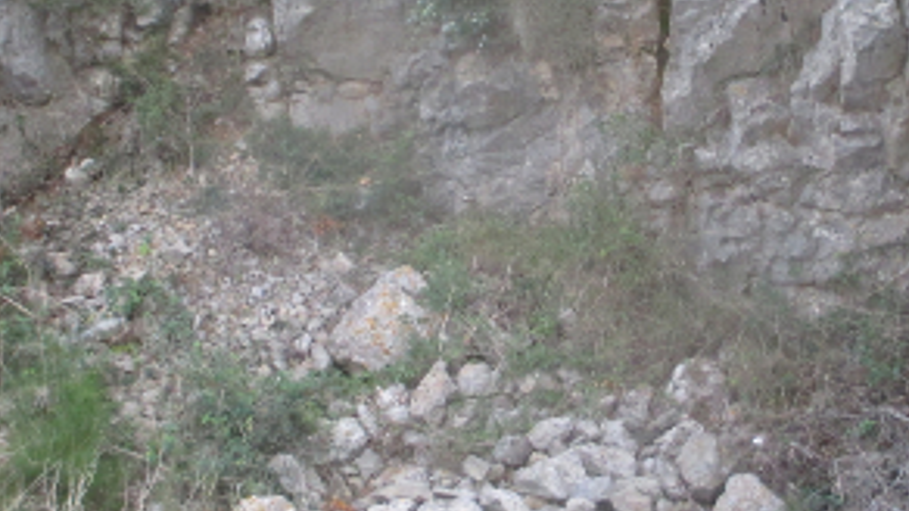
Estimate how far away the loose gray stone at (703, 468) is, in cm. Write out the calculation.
Edges: (691, 429), (710, 500)
Actual span ≈ 34.7 cm
Span in pixels = √((710 − 691)² + (500 − 429)²) = 73 px
Focal length ≈ 1310 px
Distance from the camera = focal length × actual span ÷ span in pixels = 1310 × 34.7 ÷ 73 = 622.7 cm
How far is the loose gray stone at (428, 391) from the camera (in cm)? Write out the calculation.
Edges: (448, 371), (411, 419)
Actual span ≈ 31.0 cm
Span in pixels = √((448 − 411)² + (419 − 371)²) = 61 px
Distance from the camera = focal length × actual span ÷ span in pixels = 1310 × 31.0 ÷ 61 = 665.7 cm
